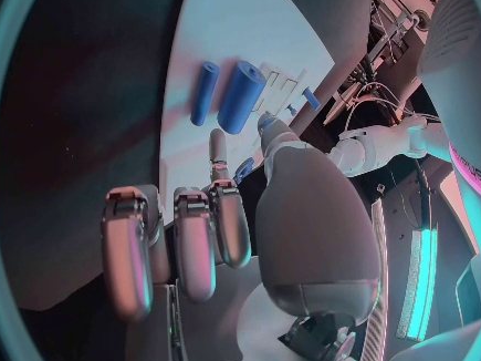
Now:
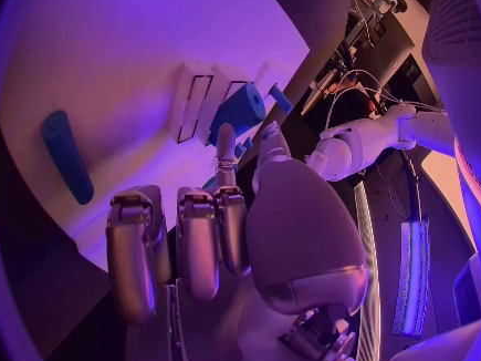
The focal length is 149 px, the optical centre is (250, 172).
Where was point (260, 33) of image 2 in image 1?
[303, 51]
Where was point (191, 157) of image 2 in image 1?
[246, 130]
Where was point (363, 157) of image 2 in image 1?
[375, 159]
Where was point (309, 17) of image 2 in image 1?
[334, 39]
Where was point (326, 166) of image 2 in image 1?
[343, 161]
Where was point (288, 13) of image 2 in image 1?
[320, 38]
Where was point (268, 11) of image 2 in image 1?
[309, 38]
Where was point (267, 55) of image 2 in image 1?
[304, 66]
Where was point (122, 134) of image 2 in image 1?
[224, 93]
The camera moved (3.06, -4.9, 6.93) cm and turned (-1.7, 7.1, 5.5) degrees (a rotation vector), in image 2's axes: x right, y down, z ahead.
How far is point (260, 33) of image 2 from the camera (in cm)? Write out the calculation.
Same point in image 1: (303, 51)
Lens distortion: too large to triangulate
Depth by eye ≈ 11.7 cm
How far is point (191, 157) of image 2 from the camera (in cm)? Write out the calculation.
Same point in image 1: (246, 130)
Lens distortion: too large to triangulate
Depth by eye ≈ 18.4 cm
